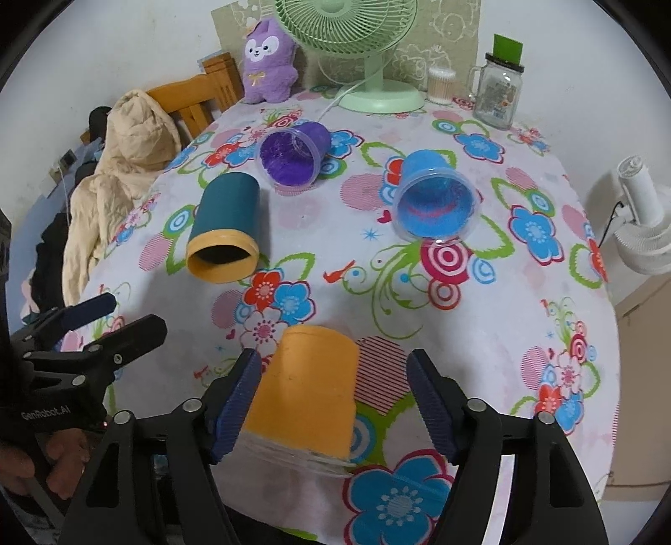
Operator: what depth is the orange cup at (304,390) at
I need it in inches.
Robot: 5
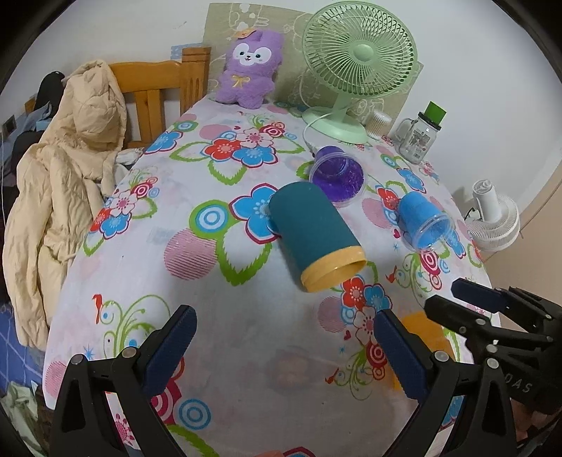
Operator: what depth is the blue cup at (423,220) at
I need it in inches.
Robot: 10
